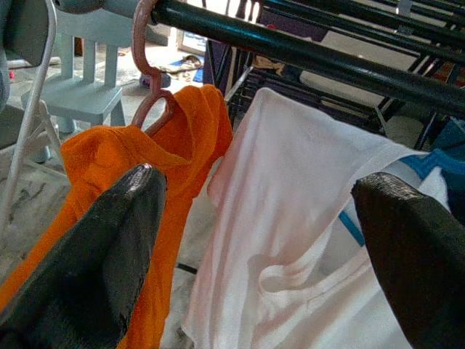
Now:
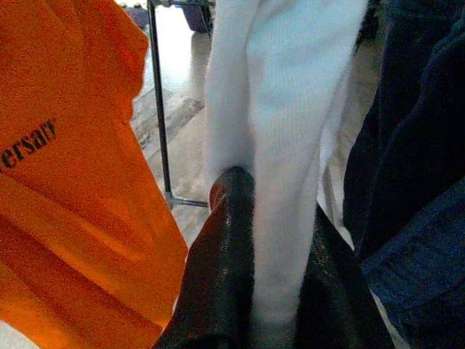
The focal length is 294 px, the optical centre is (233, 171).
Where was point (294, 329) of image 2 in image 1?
on the gripper
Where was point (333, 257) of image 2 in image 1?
on the gripper
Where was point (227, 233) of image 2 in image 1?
on the gripper
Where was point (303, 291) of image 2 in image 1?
on the gripper
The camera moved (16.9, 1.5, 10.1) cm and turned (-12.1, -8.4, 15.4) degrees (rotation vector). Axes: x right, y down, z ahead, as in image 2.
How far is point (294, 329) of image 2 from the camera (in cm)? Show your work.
In image 1: it moves with the camera, so can't triangulate
Depth ~ 5.6 cm
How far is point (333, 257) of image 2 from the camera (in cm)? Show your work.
In image 1: it moves with the camera, so can't triangulate
Depth ~ 6.0 cm
